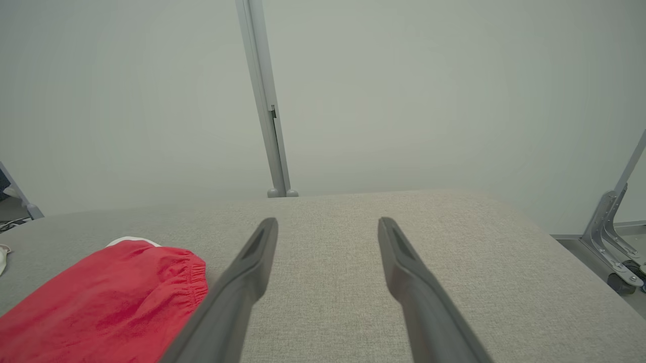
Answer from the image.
Which sits closer to the camera, pixel (x=317, y=207) or pixel (x=342, y=77), in this frame? Tell me briefly. Answer: Pixel (x=317, y=207) is the nearer one.
Pixel (x=389, y=164) closer than 1000mm to the lens? Yes or no? Answer: Yes
What's the difference between how far pixel (x=173, y=46) is and how far pixel (x=339, y=274) is from the camera? Report lengths in mm. Tell me briefly. Answer: I'd say 336mm.
